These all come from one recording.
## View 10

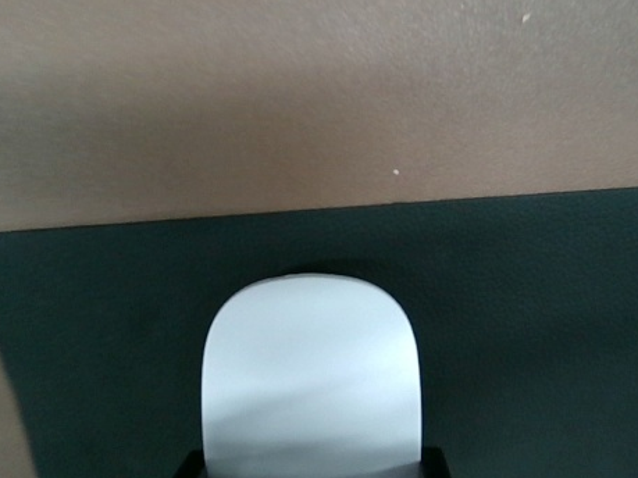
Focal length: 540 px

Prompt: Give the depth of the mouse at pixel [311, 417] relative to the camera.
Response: approx. 14 cm

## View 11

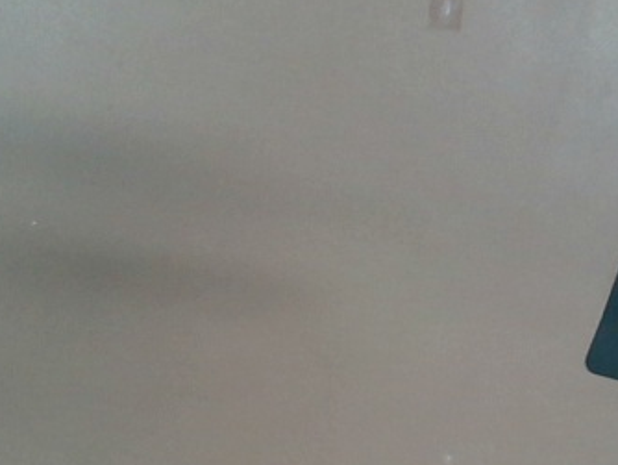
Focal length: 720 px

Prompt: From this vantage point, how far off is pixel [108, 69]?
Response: approx. 54 cm

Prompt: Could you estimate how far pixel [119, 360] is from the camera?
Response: approx. 58 cm

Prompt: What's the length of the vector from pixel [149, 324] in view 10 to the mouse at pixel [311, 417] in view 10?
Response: approx. 6 cm

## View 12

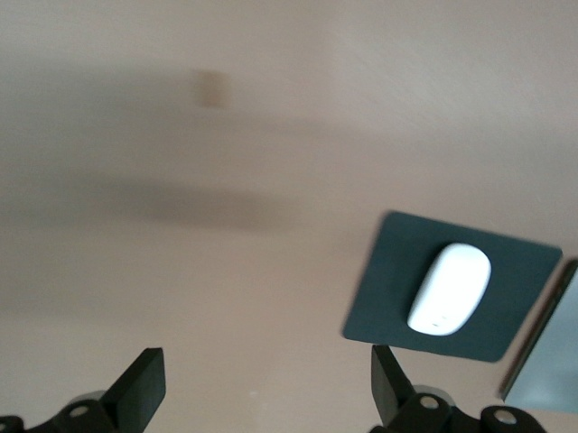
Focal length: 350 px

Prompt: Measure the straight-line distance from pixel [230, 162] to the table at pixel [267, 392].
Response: approx. 28 cm

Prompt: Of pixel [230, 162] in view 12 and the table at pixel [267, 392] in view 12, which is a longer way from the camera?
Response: the table at pixel [267, 392] in view 12

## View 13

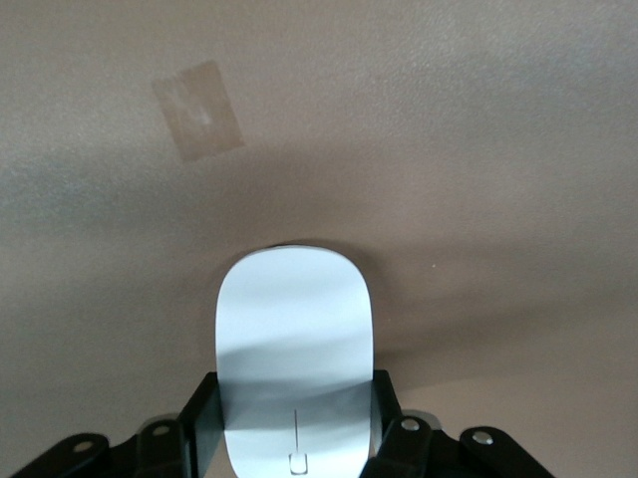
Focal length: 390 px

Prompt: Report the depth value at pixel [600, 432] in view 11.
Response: approx. 55 cm

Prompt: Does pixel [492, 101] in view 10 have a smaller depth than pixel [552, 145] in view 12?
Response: yes

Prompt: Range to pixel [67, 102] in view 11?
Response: approx. 55 cm

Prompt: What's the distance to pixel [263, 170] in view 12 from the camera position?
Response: approx. 32 cm

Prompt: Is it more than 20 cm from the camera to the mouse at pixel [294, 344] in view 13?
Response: no

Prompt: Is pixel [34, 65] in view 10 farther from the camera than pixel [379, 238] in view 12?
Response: no

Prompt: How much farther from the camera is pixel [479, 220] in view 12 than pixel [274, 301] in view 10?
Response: 21 cm

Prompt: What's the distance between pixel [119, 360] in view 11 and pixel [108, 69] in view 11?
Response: approx. 22 cm

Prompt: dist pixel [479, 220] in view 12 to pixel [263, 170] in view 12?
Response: approx. 22 cm

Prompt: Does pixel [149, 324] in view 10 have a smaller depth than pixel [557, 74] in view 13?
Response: no

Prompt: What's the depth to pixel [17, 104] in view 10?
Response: approx. 14 cm

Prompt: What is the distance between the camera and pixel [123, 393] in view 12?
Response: approx. 11 cm

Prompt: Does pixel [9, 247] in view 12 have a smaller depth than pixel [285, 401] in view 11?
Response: yes

